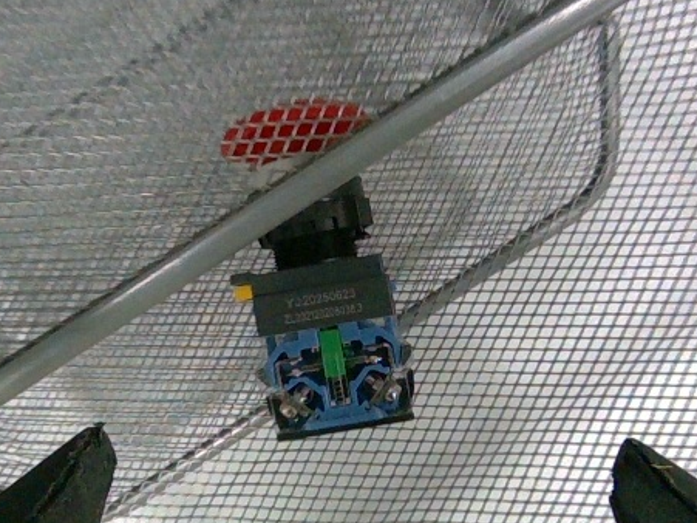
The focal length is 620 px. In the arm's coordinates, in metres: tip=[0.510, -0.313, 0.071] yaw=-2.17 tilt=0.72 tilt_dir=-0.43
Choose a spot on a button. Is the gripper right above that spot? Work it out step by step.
Button: at (322, 310)
Spot straight below the gripper: (357, 429)
Error right in the image ≈ -0.008 m
Error up in the image ≈ 0.027 m
Image right, in the arm's axes = (cos(yaw), sin(yaw)) = (cos(-2.17), sin(-2.17)) = (-0.564, -0.826)
Image up, in the arm's axes = (-sin(yaw), cos(yaw)) = (0.826, -0.564)
Move = error right × image right + error up × image up = -0.008 × (-0.564, -0.826) + 0.027 × (0.826, -0.564) = (0.027, -0.009) m
New position = tip + move = (0.510, -0.313) + (0.027, -0.009) = (0.537, -0.322) m
Distance to move = √(0.027² + (-0.009)²) = 0.028 m
Lined up (within 0.02 m)? 0.028 ≥ 0.02, so no
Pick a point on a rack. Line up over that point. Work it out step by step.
Rack: at (266, 222)
Spot straight below the gripper: (357, 429)
Error right in the image ≈ -0.015 m
Error up in the image ≈ 0.037 m
Image right, in the arm's axes = (cos(yaw), sin(yaw)) = (cos(-2.17), sin(-2.17)) = (-0.564, -0.826)
Image up, in the arm's axes = (-sin(yaw), cos(yaw)) = (0.826, -0.564)
Move = error right × image right + error up × image up = -0.015 × (-0.564, -0.826) + 0.037 × (0.826, -0.564) = (0.039, -0.008) m
New position = tip + move = (0.510, -0.313) + (0.039, -0.008) = (0.549, -0.321) m
Distance to move = √(0.039² + (-0.008)²) = 0.040 m
Lined up before the move (within 0.02 m)? 0.040 ≥ 0.02, so no
